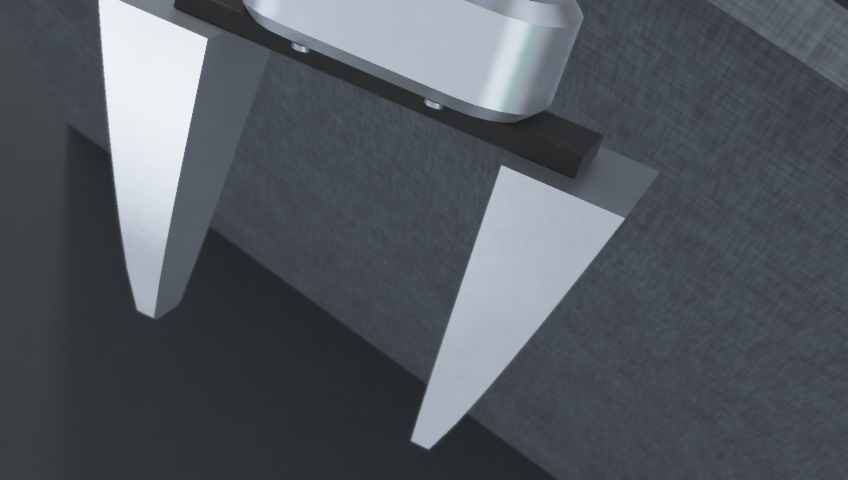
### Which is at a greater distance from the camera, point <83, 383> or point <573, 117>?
Point <83, 383> lies farther out.

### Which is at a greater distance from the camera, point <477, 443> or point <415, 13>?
Point <477, 443> lies farther out.

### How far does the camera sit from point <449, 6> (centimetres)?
About 31.8 cm from the camera.

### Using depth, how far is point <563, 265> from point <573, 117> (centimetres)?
My estimate is 20.2 cm.

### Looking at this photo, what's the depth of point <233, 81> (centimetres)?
I'd say 36.5 cm.

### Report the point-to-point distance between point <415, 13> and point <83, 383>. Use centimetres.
About 92.8 cm, straight-line.

